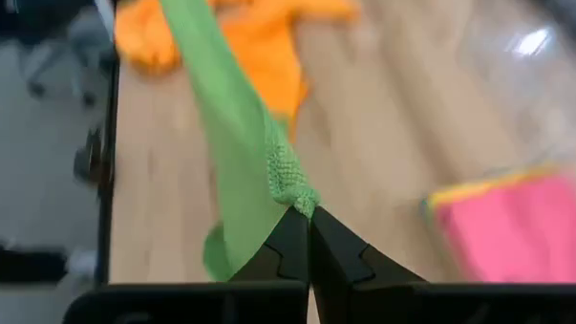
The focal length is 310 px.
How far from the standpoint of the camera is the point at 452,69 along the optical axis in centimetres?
49.0

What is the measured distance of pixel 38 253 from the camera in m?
1.14

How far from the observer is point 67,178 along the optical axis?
147.9 centimetres

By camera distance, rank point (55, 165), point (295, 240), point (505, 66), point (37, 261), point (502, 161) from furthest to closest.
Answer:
point (55, 165) > point (37, 261) > point (505, 66) > point (502, 161) > point (295, 240)

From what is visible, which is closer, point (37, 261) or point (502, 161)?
point (502, 161)

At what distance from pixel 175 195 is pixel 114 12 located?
16.96 inches

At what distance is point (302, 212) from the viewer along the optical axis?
0.324 ft

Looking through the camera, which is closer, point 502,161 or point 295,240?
point 295,240

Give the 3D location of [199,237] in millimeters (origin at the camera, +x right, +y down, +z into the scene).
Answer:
(-118, 101, 410)

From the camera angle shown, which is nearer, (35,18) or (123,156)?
(123,156)

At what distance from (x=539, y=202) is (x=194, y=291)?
0.41 meters

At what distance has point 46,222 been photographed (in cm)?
138.0

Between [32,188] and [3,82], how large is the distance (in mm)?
858

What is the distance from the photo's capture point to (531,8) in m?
0.53

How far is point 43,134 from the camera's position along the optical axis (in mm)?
1618

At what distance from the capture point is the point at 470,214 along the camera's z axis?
0.33 m

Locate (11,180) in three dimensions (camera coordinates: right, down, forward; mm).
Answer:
(-1375, 90, 1506)

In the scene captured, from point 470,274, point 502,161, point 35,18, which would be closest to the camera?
point 470,274

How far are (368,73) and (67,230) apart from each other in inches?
58.01

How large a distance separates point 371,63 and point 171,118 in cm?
34.3

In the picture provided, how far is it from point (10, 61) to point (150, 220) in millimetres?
2264

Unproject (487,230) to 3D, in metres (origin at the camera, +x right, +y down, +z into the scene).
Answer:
(0.209, 0.072, 0.324)

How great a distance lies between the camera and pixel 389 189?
0.41 metres
